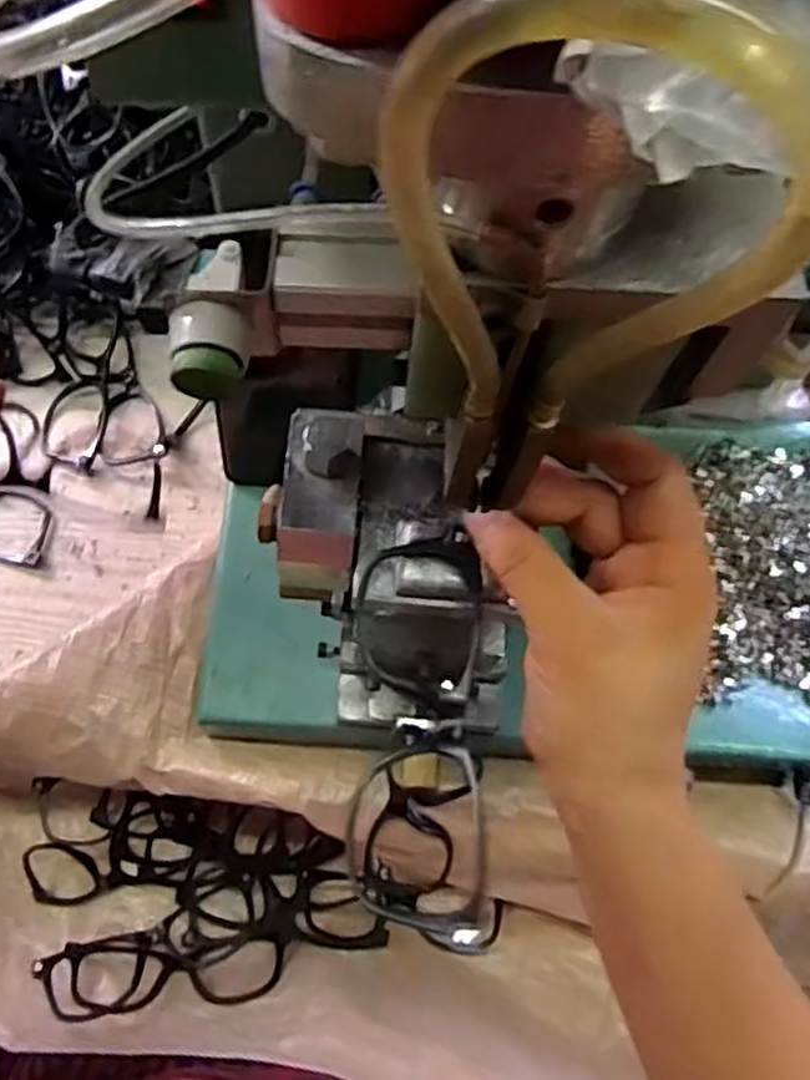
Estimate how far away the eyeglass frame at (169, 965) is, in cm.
51.8
